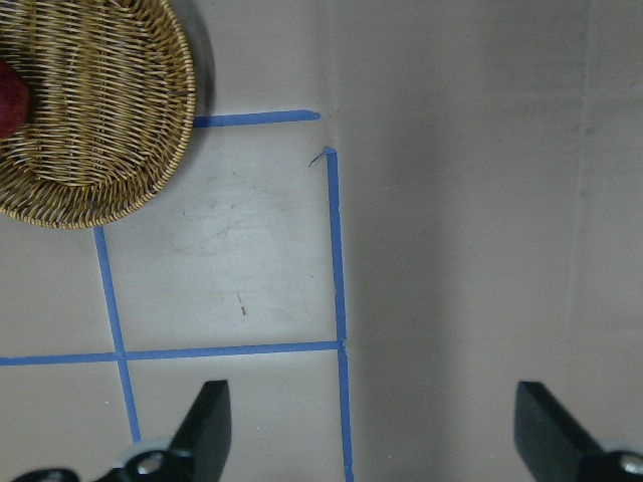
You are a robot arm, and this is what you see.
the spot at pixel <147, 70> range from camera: 42 centimetres
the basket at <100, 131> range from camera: 44 centimetres
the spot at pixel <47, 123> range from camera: 43 centimetres
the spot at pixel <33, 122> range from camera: 43 centimetres
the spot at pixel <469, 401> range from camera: 51 centimetres
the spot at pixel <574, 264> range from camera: 47 centimetres
